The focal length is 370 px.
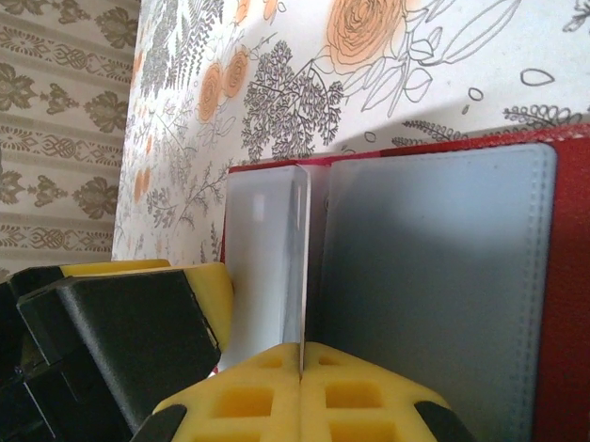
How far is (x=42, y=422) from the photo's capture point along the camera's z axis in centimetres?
11.6

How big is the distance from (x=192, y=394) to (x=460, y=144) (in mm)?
79

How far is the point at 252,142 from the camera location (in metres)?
0.184

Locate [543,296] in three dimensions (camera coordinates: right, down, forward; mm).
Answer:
(46, 14, 68)

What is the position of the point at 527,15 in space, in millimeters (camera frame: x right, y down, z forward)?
(51, -45, 79)

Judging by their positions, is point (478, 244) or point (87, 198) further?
point (87, 198)

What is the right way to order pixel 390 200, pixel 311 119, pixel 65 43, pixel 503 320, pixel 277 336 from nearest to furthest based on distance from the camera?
1. pixel 503 320
2. pixel 390 200
3. pixel 277 336
4. pixel 311 119
5. pixel 65 43

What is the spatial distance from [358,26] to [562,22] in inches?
2.62

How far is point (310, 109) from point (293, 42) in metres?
0.039

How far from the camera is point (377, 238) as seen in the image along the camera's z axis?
0.101 meters

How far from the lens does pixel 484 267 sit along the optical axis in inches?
2.98

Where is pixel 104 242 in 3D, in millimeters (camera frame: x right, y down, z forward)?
(-312, 35, 600)

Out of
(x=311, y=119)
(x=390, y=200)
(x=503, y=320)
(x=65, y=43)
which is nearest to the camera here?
(x=503, y=320)

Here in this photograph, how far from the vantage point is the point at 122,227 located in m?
0.481

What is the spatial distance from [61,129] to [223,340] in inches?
22.58

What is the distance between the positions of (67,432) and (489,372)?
118 mm

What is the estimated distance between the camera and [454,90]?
9.2 centimetres

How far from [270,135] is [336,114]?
0.047 metres

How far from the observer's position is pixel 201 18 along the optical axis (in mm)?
280

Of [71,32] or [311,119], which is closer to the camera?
[311,119]

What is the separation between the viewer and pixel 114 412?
117 mm

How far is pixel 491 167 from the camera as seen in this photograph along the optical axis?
0.076 meters
